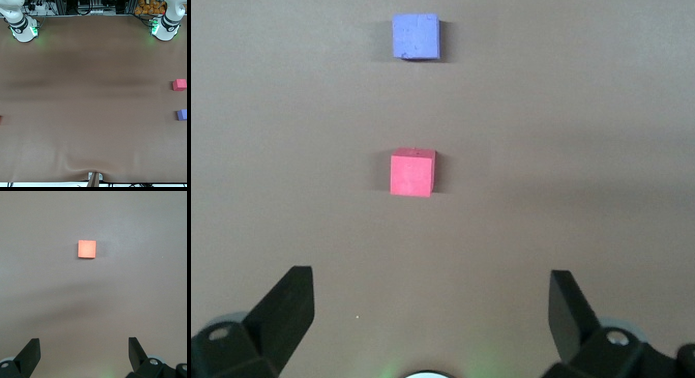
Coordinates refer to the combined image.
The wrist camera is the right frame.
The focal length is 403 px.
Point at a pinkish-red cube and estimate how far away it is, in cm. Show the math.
Position in the image: (414, 173)
Endpoints: (411, 195), (414, 147)
Apparent span = √((414 − 411)² + (195 − 147)²) = 48 px
Physical span ≈ 7.4 cm
Distance from the camera = focal length × physical span ÷ apparent span = 403 × 7.4 ÷ 48 = 62.1 cm
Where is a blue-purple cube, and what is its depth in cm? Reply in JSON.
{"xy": [417, 37], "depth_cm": 55.6}
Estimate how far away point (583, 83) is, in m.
0.62
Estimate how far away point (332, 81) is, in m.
0.63
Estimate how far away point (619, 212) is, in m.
0.65
